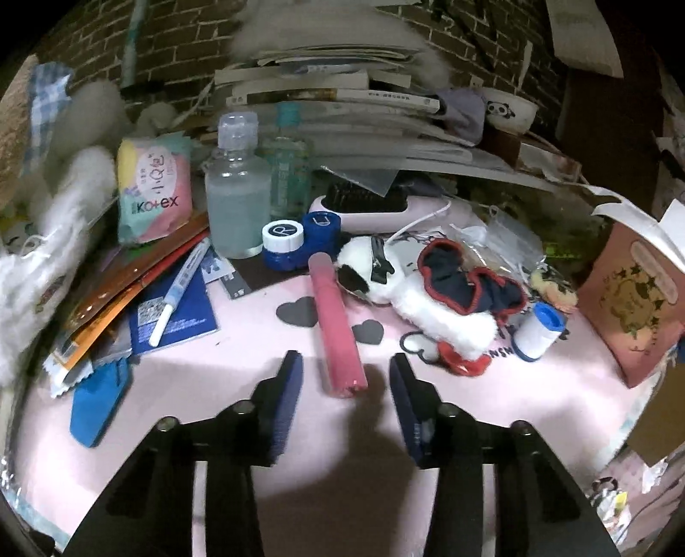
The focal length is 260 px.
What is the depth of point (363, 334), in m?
0.156
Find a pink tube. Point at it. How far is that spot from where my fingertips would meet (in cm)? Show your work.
Where the fingertips would meet: pixel (341, 361), depth ≈ 13.1 cm
Pink tube: pixel (336, 324), depth ≈ 13.8 cm
Ahead = object depth − fingertip depth = 13.8 − 13.1 = 0.7 cm
Right of the fingertips ≈ -0.3 cm
Down from the fingertips ≈ -1.8 cm
Distance = √(ahead² + right² + down²) = √(0.7² + (-0.3)² + (-1.8)²) = 2.0 cm
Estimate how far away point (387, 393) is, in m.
0.128
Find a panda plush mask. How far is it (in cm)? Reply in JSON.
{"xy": [431, 303], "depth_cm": 14.2}
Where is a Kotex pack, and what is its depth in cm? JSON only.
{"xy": [152, 189], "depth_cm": 15.8}
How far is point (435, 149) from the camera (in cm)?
24.2
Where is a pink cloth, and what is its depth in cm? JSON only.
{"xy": [214, 385], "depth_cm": 11.5}
